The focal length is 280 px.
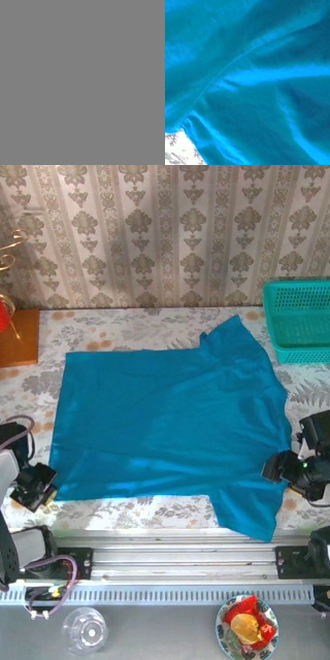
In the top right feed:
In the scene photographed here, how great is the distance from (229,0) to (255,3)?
20 millimetres

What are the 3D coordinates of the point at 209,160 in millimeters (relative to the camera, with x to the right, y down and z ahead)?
(-32, 67, 241)

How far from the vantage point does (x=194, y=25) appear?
0.681ft

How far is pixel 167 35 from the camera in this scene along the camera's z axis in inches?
8.81

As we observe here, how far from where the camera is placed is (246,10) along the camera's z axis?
0.592 ft

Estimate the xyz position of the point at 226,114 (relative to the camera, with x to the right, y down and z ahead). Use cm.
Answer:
(-1.6, 2.4, 21.3)

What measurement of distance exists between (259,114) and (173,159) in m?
0.122

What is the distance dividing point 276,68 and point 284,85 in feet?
0.050

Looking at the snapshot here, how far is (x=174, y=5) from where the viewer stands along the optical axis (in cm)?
21.2

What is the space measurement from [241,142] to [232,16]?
0.093 m

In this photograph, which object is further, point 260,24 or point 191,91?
point 191,91

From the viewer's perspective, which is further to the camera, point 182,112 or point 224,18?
point 182,112

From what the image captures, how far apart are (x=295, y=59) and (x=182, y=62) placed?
0.097 meters

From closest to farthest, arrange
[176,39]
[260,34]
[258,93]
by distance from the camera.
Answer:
[260,34], [258,93], [176,39]

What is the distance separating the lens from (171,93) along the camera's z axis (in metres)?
0.238

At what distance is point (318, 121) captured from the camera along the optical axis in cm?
17.5

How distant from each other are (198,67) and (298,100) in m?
0.082

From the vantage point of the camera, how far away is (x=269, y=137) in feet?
0.654

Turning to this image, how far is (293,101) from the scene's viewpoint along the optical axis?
183 mm

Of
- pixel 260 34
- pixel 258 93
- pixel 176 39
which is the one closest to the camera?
pixel 260 34

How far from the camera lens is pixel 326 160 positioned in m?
0.172

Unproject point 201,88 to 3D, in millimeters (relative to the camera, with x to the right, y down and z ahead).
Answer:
(-34, 5, 217)
